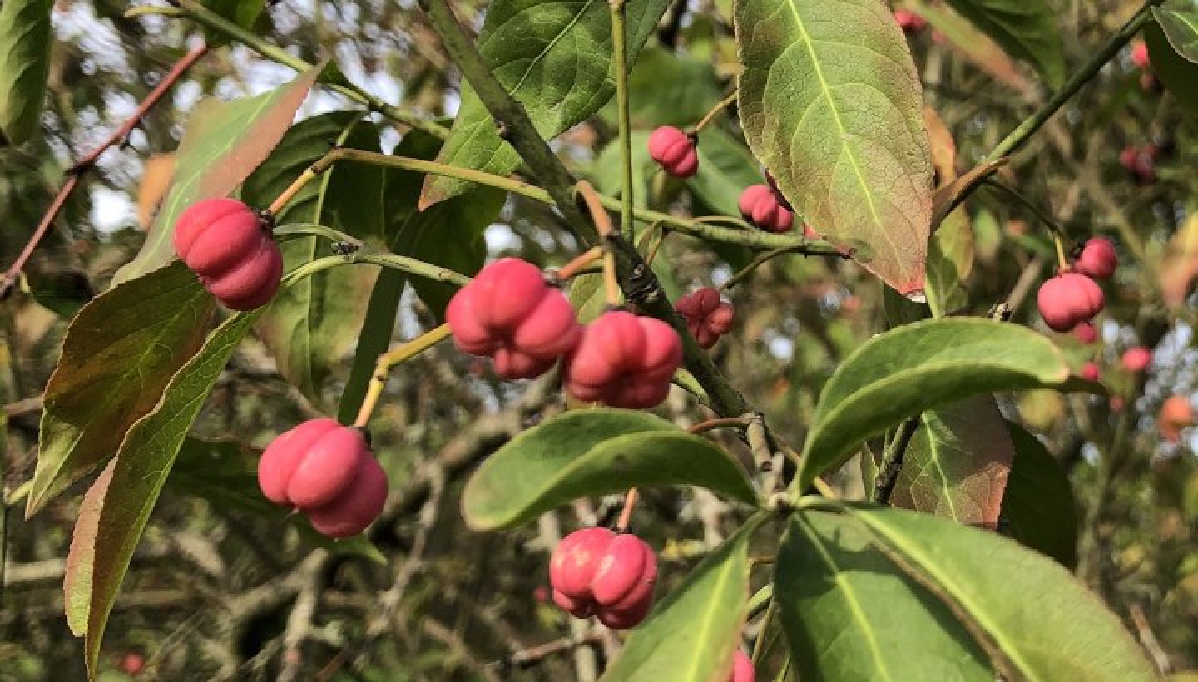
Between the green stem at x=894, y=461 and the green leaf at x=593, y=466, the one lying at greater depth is the green stem.
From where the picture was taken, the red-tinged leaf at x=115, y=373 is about 20 centimetres away.
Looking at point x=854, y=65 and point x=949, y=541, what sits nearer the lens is point x=949, y=541.
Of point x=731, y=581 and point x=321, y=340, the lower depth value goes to point x=731, y=581.
